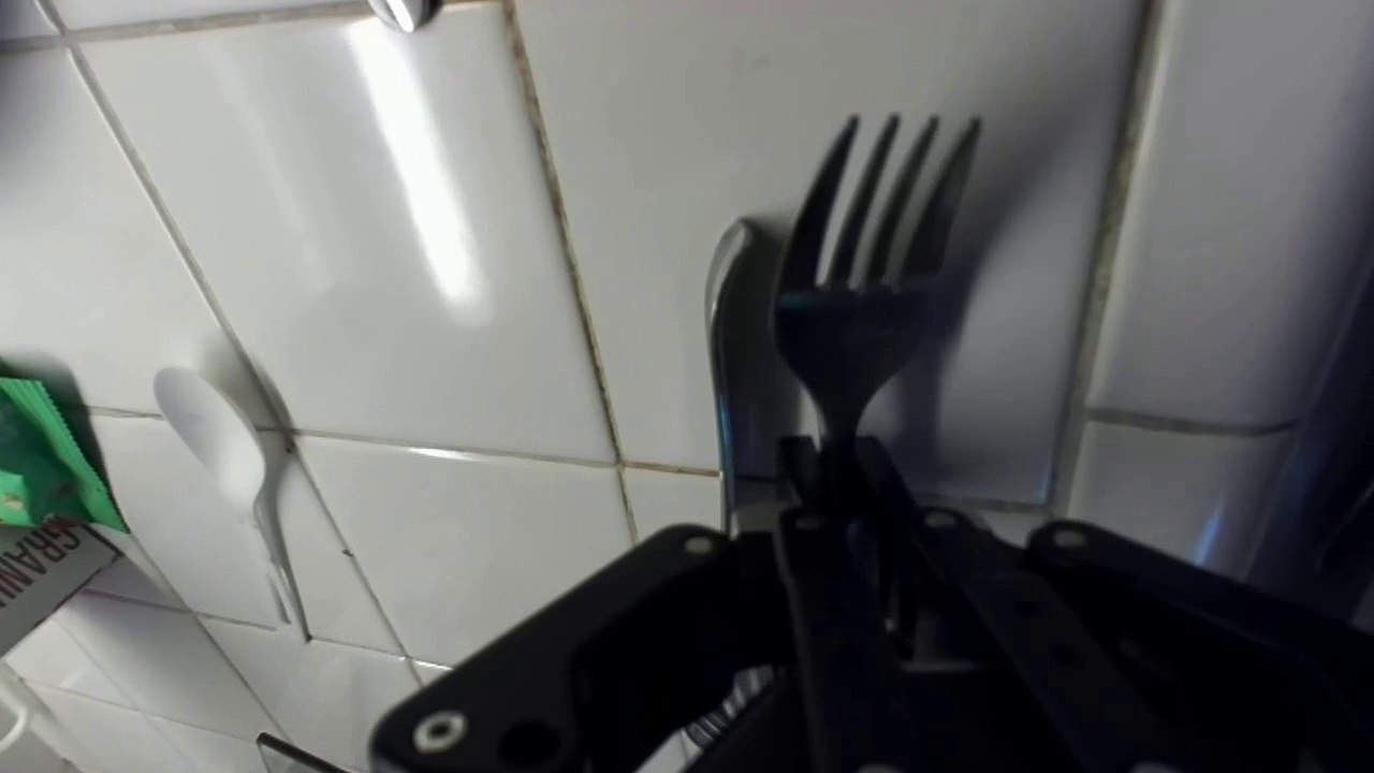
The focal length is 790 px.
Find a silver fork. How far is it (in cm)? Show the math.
Pixel: (846, 323)
Endpoints: (780, 263), (927, 306)
Size in the image = √((927 - 780)² + (306 - 263)²) = 153 px
Actual size ≈ 2.7 cm
Depth = focal length × actual size / size in the image = 790 × 2.7 / 153 = 13.9 cm
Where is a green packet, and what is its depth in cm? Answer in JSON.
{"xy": [49, 479], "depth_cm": 28.2}
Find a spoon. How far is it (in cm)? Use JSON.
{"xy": [207, 420], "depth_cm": 23.3}
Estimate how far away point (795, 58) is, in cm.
13.0
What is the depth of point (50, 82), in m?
0.183
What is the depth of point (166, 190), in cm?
19.2
